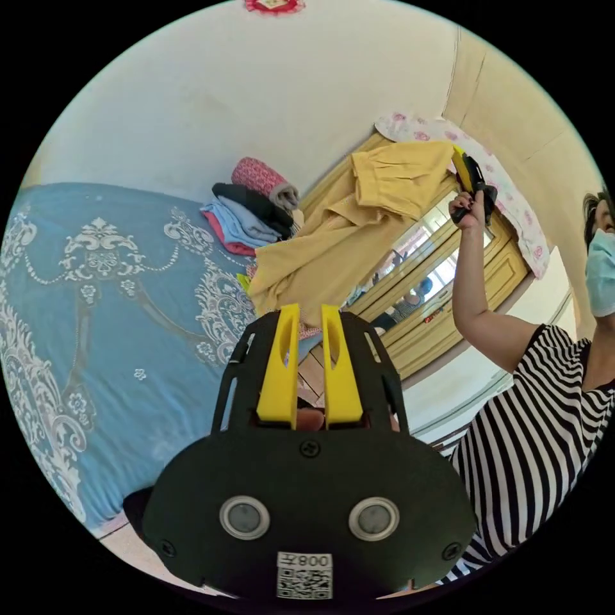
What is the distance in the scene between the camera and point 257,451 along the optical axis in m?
0.045

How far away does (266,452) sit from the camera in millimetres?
45

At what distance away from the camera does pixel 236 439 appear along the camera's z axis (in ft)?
0.157

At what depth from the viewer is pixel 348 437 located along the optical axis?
4.9cm

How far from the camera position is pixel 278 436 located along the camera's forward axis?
5.0 cm

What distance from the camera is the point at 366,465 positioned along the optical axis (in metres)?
0.042

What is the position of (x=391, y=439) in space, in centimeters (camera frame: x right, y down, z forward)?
(2.7, 4.1, 4.8)

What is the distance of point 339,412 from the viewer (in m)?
0.063

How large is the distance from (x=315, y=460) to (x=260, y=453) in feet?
0.056

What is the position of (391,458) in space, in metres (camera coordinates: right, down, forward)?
(0.026, 0.046, 0.042)

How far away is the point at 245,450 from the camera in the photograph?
0.149 ft

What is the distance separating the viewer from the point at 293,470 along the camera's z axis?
4.1cm

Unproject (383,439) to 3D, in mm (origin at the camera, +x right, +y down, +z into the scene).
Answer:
(24, 41, 48)
